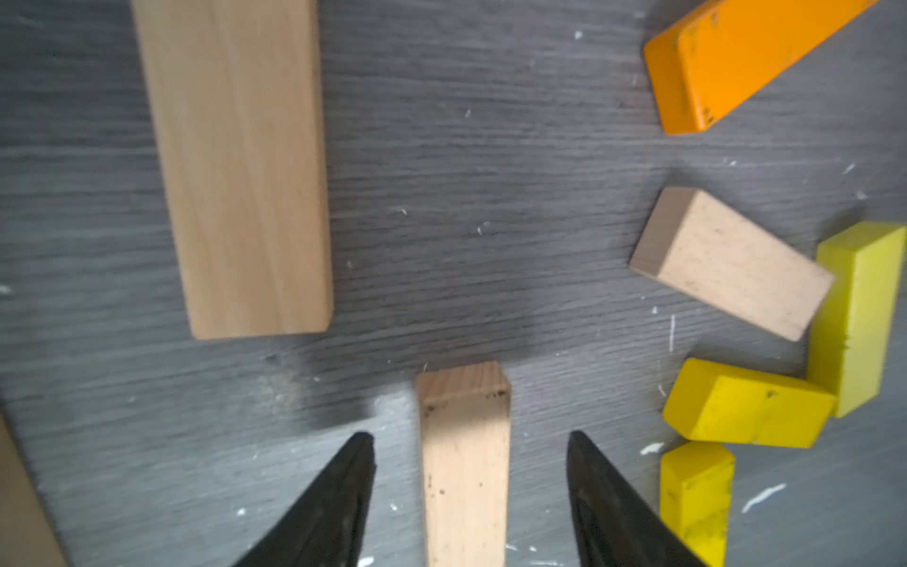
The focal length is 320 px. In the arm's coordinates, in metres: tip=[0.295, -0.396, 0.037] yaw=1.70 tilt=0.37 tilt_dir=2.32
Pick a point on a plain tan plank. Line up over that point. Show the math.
Plain tan plank: at (231, 62)
Spot straight below the gripper: (460, 448)
Error right in the image ≈ -0.045 m
Error up in the image ≈ 0.094 m
Image right, in the arm's axes = (cos(yaw), sin(yaw)) = (cos(1.70), sin(1.70)) = (-0.129, 0.992)
Image up, in the arm's axes = (-sin(yaw), cos(yaw)) = (-0.992, -0.129)
Move = error right · image right + error up · image up = -0.045 · (-0.129, 0.992) + 0.094 · (-0.992, -0.129) = (-0.087, -0.057) m
Target = tip + move = (0.295, -0.396) + (-0.087, -0.057) = (0.208, -0.453) m
Distance to move = √((-0.087)² + (-0.057)²) = 0.104 m
Lined up before moving (within 0.02 m)? 0.104 ≥ 0.02, so no
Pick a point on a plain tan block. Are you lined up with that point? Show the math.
Plain tan block: at (464, 396)
Spot straight below the gripper: (460, 448)
Error right in the image ≈ 0.001 m
Error up in the image ≈ 0.016 m
Image right, in the arm's axes = (cos(yaw), sin(yaw)) = (cos(1.70), sin(1.70)) = (-0.129, 0.992)
Image up, in the arm's axes = (-sin(yaw), cos(yaw)) = (-0.992, -0.129)
Move = error right · image right + error up · image up = 0.001 · (-0.129, 0.992) + 0.016 · (-0.992, -0.129) = (-0.016, -0.001) m
Target = tip + move = (0.295, -0.396) + (-0.016, -0.001) = (0.279, -0.397) m
Distance to move = √((-0.016)² + (-0.001)²) = 0.016 m
Lined up (within 0.02 m)? 0.016 < 0.02, so yes
